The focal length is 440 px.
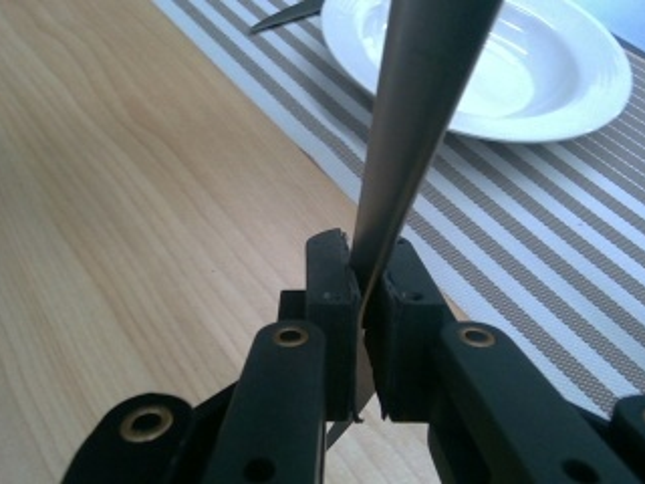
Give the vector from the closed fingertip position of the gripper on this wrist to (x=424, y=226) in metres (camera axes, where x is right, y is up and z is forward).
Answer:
(0.050, 0.015, 0.136)

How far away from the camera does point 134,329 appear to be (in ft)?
0.660

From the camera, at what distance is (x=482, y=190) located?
10.56 inches

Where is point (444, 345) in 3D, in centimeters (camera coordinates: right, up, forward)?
(2.0, -1.7, 7.1)

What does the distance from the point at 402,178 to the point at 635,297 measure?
0.234 meters

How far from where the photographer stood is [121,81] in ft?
0.973

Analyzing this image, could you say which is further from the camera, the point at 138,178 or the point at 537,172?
the point at 537,172

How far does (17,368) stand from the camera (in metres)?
0.187

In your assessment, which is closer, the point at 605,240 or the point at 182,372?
the point at 182,372

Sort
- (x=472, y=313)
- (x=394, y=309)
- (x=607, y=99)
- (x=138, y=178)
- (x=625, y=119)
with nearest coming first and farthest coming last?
(x=394, y=309) < (x=472, y=313) < (x=138, y=178) < (x=607, y=99) < (x=625, y=119)

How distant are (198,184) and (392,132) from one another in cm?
20.9

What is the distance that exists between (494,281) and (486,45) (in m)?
0.209

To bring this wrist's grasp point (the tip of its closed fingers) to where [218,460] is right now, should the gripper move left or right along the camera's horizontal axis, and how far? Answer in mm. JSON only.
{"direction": "left", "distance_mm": 18}

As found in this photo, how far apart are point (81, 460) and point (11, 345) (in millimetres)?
182

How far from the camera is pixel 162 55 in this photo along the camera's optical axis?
0.316m

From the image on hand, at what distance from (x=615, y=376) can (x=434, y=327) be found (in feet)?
0.606

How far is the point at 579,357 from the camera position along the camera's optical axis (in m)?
0.213

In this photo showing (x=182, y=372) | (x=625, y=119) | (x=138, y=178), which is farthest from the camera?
(x=625, y=119)

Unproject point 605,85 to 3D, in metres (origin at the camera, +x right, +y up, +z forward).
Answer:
(0.184, 0.101, 0.285)

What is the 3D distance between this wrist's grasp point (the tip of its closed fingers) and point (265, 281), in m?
0.115

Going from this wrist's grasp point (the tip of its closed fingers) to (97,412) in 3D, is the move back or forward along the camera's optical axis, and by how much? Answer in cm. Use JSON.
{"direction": "forward", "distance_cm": 6.8}

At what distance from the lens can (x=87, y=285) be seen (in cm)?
21.2

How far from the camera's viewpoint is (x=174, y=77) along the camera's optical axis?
303 mm

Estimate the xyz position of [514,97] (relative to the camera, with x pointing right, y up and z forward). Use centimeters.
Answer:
(13.6, 10.2, 31.0)

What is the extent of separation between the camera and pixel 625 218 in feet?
0.871

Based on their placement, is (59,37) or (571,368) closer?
(571,368)
